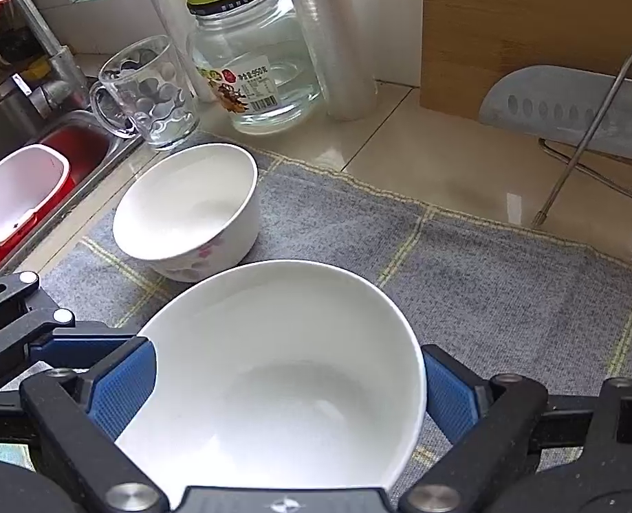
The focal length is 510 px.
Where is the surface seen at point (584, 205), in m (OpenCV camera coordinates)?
(0.181, -0.032, 0.309)

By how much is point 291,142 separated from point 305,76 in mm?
62

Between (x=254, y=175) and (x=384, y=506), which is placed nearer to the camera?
(x=384, y=506)

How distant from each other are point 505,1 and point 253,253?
239mm

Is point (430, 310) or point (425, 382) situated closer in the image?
point (425, 382)

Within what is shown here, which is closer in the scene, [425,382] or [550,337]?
[425,382]

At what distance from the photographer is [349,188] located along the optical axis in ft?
1.23

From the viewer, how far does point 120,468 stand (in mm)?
63

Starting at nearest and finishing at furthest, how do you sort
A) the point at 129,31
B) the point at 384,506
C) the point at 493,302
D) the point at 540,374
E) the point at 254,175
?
1. the point at 384,506
2. the point at 540,374
3. the point at 493,302
4. the point at 254,175
5. the point at 129,31

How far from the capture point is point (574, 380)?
0.24 m

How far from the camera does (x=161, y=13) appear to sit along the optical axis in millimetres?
452

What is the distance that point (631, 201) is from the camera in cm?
29.9

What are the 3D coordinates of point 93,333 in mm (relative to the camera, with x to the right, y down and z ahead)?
(-81, 29, 173)

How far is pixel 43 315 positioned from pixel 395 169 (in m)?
0.28

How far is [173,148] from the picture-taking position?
48.6cm

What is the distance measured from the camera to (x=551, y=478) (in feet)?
0.20

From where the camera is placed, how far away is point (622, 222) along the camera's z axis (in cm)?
29.1

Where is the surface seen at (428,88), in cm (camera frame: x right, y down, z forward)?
(7.6, -11.1, 32.3)

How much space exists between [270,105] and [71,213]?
8.97 inches

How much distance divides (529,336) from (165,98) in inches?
14.78

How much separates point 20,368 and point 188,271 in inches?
6.78

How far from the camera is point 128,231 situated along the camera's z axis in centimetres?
34.8

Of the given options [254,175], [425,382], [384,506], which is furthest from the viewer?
[254,175]
